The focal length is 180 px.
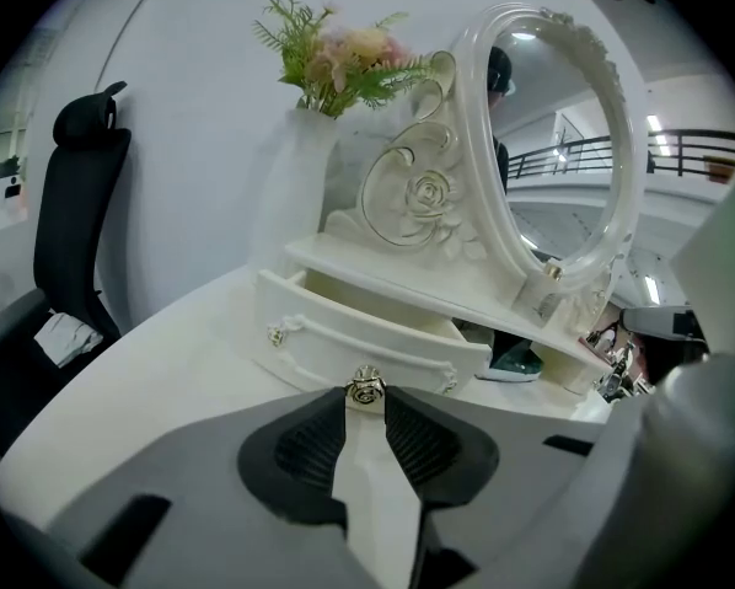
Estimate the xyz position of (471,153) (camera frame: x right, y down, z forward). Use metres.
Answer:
(0.142, -0.193, 0.198)

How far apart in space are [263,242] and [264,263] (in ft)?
0.10

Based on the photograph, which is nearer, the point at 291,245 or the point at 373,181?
the point at 291,245

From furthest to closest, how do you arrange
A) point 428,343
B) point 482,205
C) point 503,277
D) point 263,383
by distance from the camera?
point 503,277 → point 482,205 → point 263,383 → point 428,343

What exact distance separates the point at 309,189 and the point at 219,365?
22.9 cm

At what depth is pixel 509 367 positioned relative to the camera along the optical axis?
22.0cm

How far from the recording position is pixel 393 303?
170mm

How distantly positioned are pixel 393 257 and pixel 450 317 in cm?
13.1

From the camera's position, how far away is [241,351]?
0.499 ft

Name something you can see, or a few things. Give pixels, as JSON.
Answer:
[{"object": "gold rose knob", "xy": [365, 386]}]

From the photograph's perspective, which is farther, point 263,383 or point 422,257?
point 422,257

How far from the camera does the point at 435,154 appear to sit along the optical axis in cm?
21.3

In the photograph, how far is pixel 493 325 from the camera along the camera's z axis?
6.82 inches

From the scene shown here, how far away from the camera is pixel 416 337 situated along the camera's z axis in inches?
4.40

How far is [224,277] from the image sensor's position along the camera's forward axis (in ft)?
0.77

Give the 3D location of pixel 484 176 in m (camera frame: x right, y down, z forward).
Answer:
(0.164, -0.166, 0.210)

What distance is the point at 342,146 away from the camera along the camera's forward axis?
0.24 metres

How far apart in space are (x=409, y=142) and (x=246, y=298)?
0.989 feet
